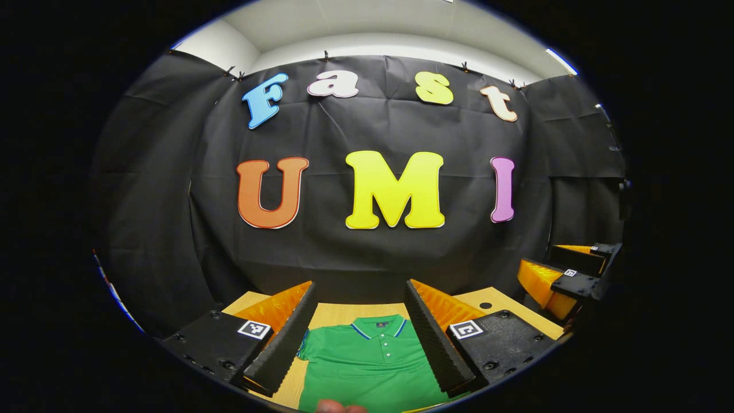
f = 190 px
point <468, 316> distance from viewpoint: 3.1 in
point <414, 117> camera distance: 24.2 in
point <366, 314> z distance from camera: 20.7 in
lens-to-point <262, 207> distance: 23.7 in
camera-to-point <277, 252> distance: 23.2 in
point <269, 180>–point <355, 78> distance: 24.7 in
